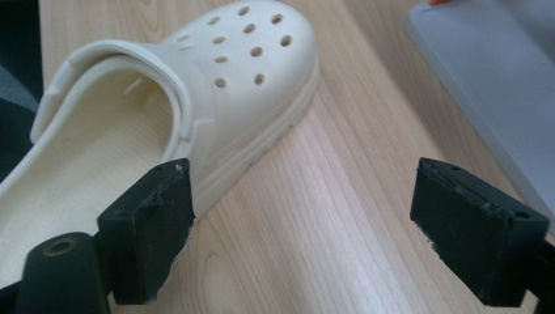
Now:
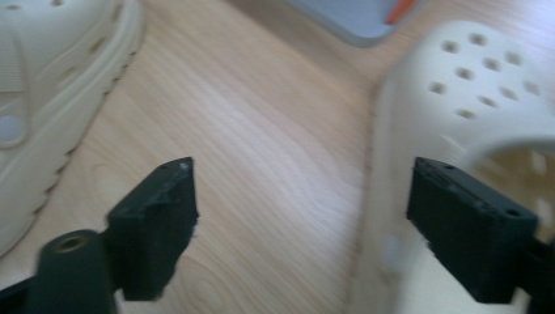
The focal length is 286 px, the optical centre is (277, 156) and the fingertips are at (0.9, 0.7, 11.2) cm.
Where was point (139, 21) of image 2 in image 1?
[311, 94]
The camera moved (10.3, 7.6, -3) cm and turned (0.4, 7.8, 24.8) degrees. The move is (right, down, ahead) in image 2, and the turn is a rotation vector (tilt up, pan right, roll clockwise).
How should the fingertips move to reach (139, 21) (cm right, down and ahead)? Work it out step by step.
In image 1: (311, 94)
Lens distortion: small
With the camera's turn undone = (311, 94) rotated by (-0.4, -7.8, -24.8) degrees = (244, 96)
Shift in x = 244 − 139 = 105 px
Pixels from centre = 244 − 277 = -33 px
Depth = (focal length × move right − pixels from centre × move ahead) ÷ shift = (286 × 10.3 − (-33) × (-3)) ÷ 105 = (2945.8 − 99) ÷ 105 = 2846.8 ÷ 105 = 27.1 cm
Right of the camera ≈ -13.2 cm
Down from the camera ≈ -13.0 cm
Offset = (right, down, depth) − fingertips = (-13.2, -13.0, 27.1) − (0.9, 0.7, 11.2) = (-14.1, -13.7, 15.9) cm
Between the fingers? no
